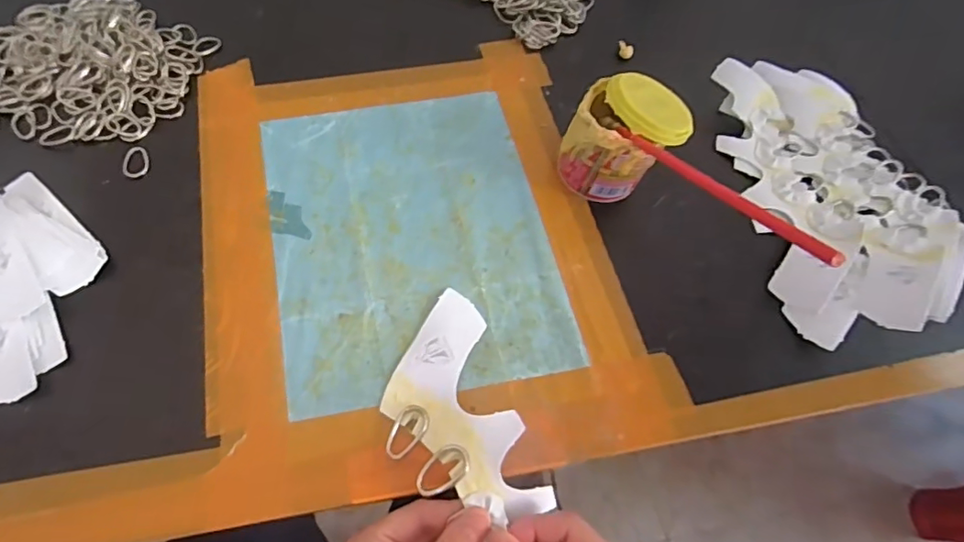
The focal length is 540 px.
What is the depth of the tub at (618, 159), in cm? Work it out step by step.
Endpoints: (567, 187), (670, 89)
Physical size ≈ 10.9 cm
Apparent size = √((670 - 567)² + (187 - 89)²) = 142 px
Distance from the camera = focal length × physical size / apparent size = 540 × 10.9 / 142 = 41.5 cm
